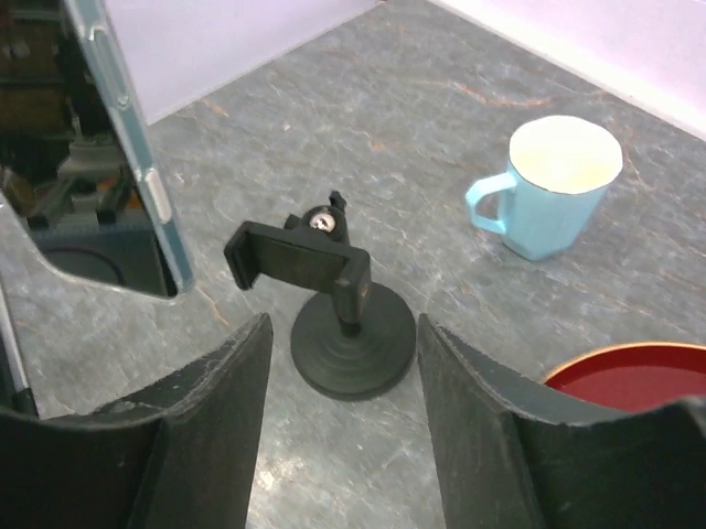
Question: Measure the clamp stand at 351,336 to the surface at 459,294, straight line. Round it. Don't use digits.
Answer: Eleven centimetres

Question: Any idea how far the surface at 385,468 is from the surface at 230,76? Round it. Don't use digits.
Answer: Sixty-three centimetres

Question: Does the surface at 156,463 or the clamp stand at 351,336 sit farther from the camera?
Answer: The clamp stand at 351,336

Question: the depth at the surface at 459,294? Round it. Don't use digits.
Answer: Forty centimetres

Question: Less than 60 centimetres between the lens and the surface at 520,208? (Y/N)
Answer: Y

